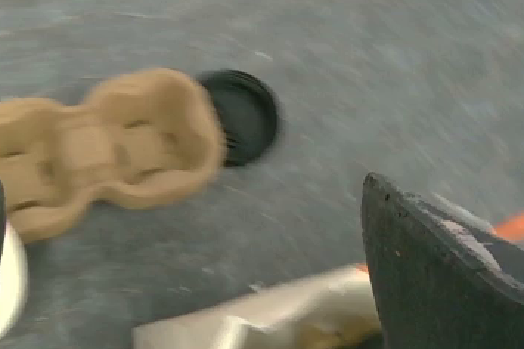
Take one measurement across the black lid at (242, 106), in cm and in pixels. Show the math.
True span ≈ 8.5 cm
Endpoints: (232, 70), (258, 157)
Span in pixels = sqrt((258 - 232)^2 + (157 - 70)^2) = 91 px
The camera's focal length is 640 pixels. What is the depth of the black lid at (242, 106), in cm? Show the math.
Depth = focal length * true span / span in pixels = 640 * 8.5 / 91 = 59.8 cm
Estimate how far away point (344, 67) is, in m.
0.67
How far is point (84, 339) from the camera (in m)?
0.51
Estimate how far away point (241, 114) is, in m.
0.60
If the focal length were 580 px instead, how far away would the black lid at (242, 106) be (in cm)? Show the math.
Depth = focal length * true span / span in pixels = 580 * 8.5 / 91 = 54.2 cm
